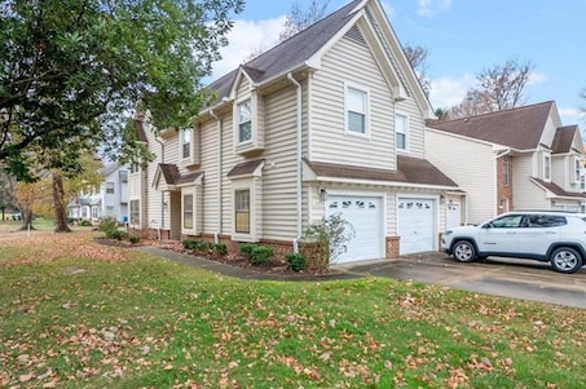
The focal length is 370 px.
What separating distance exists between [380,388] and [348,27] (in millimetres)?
11453

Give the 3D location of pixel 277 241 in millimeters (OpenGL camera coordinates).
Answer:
(-497, -1556, -12213)

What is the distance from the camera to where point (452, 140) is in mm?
21542

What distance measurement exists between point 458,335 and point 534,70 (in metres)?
39.0

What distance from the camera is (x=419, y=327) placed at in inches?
223

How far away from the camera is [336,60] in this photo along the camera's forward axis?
12.3 metres

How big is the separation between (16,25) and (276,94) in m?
7.31

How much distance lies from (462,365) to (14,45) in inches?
370

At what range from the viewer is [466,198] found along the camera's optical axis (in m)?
20.6

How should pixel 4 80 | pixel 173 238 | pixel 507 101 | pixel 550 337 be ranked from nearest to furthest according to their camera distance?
1. pixel 550 337
2. pixel 4 80
3. pixel 173 238
4. pixel 507 101

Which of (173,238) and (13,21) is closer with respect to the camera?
(13,21)

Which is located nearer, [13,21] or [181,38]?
[13,21]

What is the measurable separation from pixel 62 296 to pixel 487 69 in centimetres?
4127

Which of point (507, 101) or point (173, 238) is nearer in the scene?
point (173, 238)

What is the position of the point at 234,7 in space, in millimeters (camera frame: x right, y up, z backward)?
(-1380, 4478, -9157)

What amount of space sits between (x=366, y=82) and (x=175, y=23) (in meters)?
7.43

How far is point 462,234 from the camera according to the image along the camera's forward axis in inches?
500

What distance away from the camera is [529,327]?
574cm

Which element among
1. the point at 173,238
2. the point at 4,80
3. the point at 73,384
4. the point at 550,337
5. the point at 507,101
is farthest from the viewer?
the point at 507,101

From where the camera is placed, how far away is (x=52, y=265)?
38.8 ft

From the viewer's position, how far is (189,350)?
16.3ft

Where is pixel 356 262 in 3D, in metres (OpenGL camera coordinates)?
(2.15, -2.32, -12.34)

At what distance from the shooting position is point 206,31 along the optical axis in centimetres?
918
